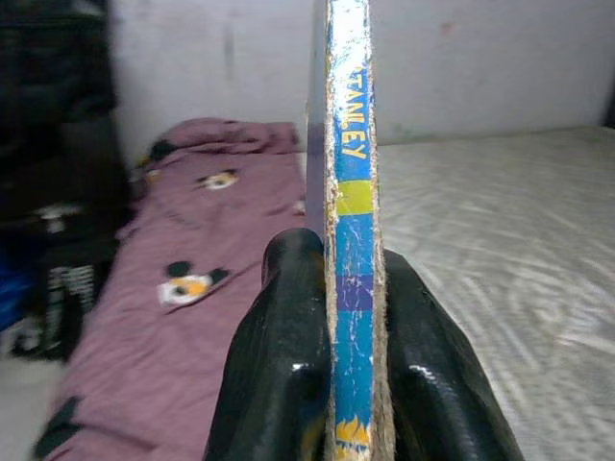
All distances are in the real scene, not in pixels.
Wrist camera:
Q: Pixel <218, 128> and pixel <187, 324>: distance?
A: Around 819 mm.
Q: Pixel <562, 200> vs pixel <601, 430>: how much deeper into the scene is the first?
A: Around 532 mm.
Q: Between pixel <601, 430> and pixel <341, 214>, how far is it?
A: Around 593 mm.
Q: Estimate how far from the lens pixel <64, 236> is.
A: Around 1073 mm.
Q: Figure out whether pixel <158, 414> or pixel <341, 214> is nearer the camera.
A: Pixel <341, 214>.
